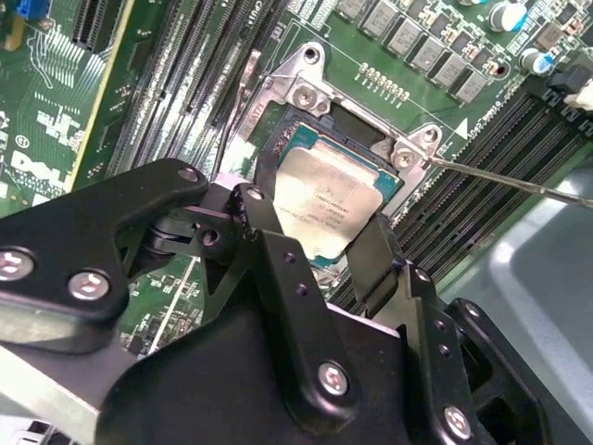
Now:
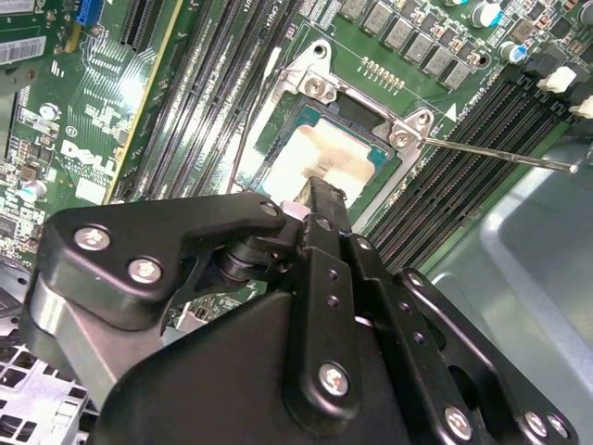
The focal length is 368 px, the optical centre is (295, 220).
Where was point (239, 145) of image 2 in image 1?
[215, 160]
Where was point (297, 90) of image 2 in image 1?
[285, 100]
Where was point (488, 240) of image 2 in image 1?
[499, 271]
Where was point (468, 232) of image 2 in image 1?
[476, 260]
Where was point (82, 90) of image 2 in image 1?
[32, 94]
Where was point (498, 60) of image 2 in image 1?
[519, 70]
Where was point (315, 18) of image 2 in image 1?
[306, 16]
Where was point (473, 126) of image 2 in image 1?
[487, 145]
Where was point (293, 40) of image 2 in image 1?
[280, 41]
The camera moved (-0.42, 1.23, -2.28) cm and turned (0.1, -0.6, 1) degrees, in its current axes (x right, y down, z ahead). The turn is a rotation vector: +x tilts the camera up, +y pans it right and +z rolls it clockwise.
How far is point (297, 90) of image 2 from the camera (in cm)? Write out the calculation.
In image 1: (285, 100)
Lens distortion: small
Without the rotation = (285, 100) rotated by (-0.1, 0.6, -1) degrees = (287, 101)
Shift in y = 101 − 90 = 11 px
Pixels from centre = 101 − 220 = -119 px
Depth = (focal length × move down − pixels from centre × move ahead) / shift = (368 × 1.23 − (-119) × (-2.28)) / 11 = (452.64 − 271.32) / 11 = 181.32 / 11 = 16.5 cm
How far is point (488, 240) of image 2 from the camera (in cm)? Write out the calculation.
In image 1: (499, 271)
Lens distortion: small
Without the rotation = (499, 271) rotated by (-0.1, 0.6, -1) degrees = (505, 268)
Shift in y = 268 − 240 = 28 px
Pixels from centre = 268 − 220 = 48 px
Depth = (focal length × move down − pixels from centre × move ahead) / shift = (368 × 1.23 − 48 × (-2.28)) / 28 = (452.64 − (-109.44)) / 28 = 562.08 / 28 = 20.1 cm
